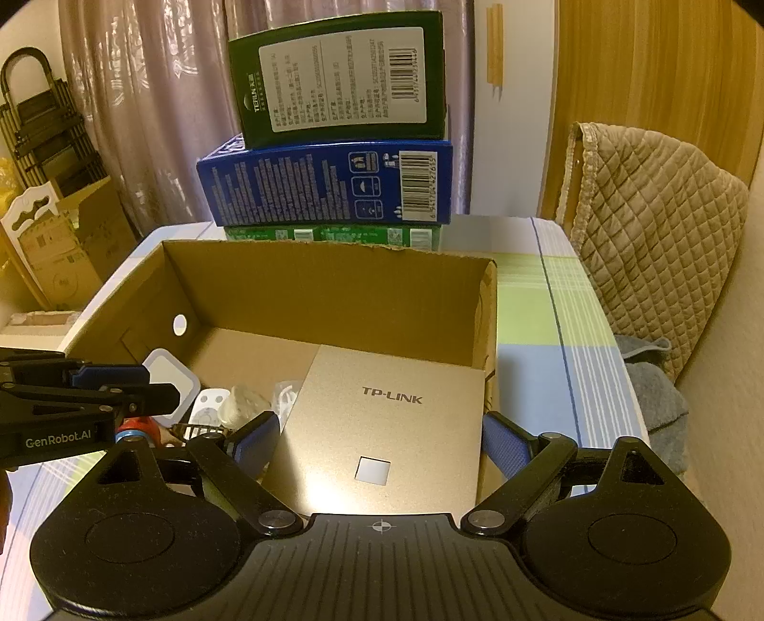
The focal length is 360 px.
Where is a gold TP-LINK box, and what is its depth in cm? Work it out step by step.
Position in the image: (387, 430)
Edges: (285, 426), (480, 451)
Apparent span = sqrt((480 - 285)**2 + (451 - 426)**2) = 197 px
True span ~ 7.8 cm
Depth = focal length * true span / apparent span = 360 * 7.8 / 197 = 14.3 cm
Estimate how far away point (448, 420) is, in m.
0.140
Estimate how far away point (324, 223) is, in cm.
37.8
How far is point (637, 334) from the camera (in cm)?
57.8
